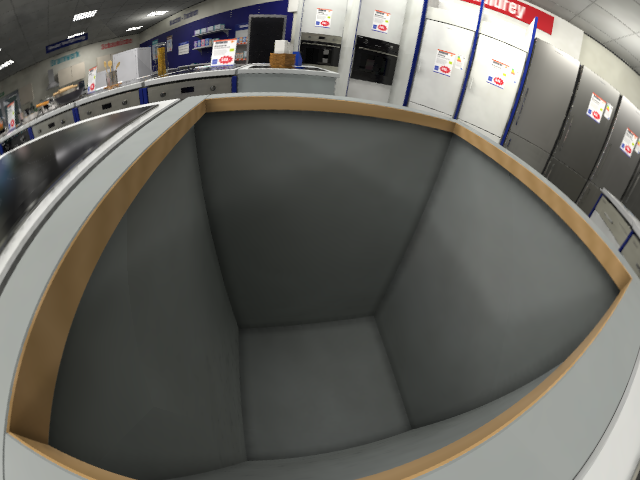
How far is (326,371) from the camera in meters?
0.89

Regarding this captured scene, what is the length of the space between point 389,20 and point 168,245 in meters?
3.42

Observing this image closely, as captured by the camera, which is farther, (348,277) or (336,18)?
(336,18)

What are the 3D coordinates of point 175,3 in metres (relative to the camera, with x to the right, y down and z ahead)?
(-3.885, -6.359, 3.555)

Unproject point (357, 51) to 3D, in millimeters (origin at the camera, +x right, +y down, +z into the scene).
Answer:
(455, -2286, 2354)

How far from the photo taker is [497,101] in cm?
191.5

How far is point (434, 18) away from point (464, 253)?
2.97 meters

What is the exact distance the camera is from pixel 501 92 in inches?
72.03

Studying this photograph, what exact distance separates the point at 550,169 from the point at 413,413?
305.0 centimetres

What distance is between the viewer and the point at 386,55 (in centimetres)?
241.3

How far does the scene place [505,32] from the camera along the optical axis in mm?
1404

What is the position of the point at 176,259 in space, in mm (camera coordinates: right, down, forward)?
(-233, 32, 353)

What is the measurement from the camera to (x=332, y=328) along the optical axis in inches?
40.98

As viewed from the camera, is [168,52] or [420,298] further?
[168,52]

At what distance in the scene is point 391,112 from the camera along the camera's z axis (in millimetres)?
467

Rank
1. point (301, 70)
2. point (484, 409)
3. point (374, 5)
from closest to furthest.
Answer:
point (484, 409) → point (301, 70) → point (374, 5)

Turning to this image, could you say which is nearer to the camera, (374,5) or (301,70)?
(301,70)

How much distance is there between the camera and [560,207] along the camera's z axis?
10.48 inches

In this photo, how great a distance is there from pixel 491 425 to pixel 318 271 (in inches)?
29.34

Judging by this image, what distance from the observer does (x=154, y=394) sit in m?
0.20

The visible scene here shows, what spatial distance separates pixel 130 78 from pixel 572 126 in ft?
21.31

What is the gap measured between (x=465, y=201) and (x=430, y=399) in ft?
2.05

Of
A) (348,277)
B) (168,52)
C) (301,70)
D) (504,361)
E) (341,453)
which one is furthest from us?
(168,52)
